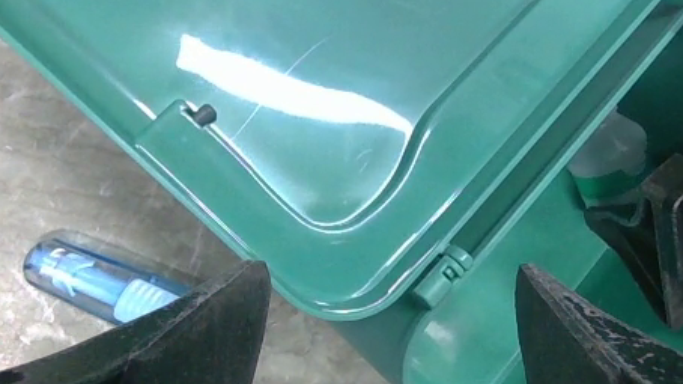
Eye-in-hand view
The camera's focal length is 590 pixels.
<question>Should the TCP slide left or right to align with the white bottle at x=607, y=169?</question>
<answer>Right, no doubt.</answer>
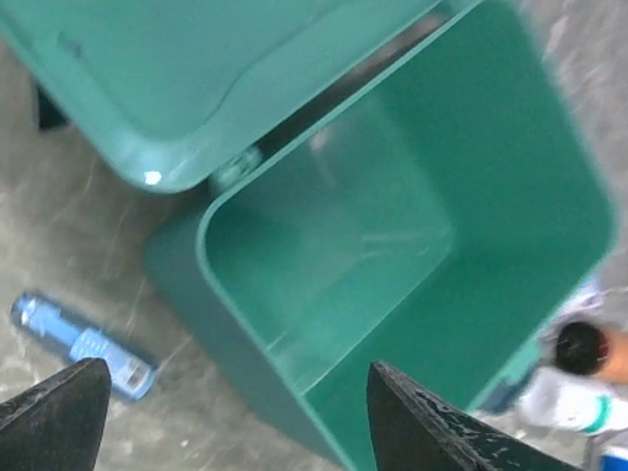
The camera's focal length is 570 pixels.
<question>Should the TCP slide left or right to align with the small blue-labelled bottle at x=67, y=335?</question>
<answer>Left, no doubt.</answer>
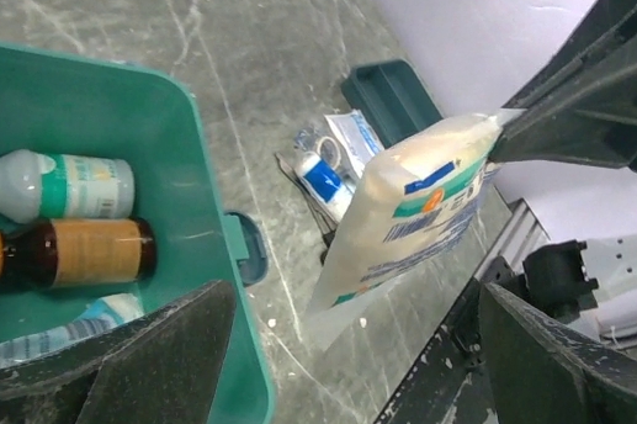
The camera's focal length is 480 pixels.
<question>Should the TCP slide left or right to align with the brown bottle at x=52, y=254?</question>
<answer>Left, no doubt.</answer>
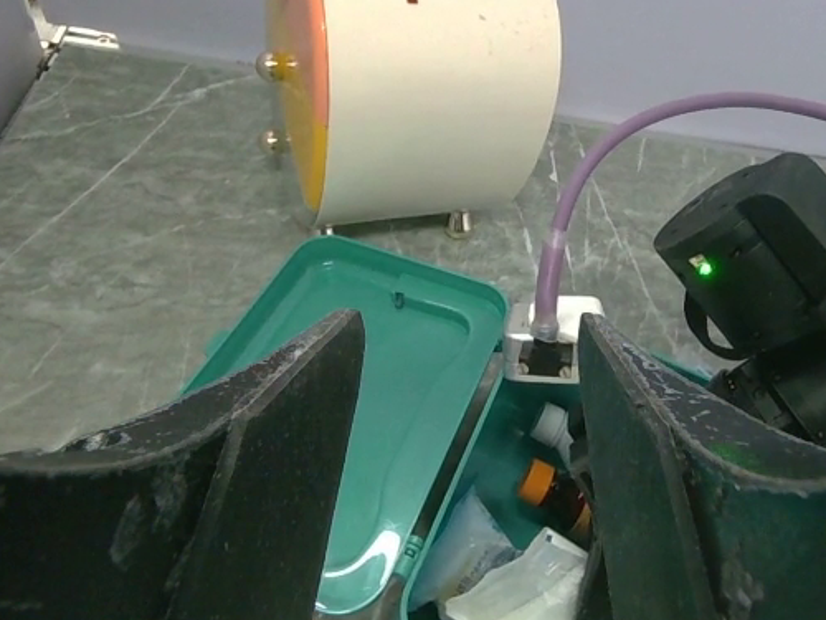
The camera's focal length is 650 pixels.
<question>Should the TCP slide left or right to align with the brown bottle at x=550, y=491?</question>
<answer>Right, no doubt.</answer>
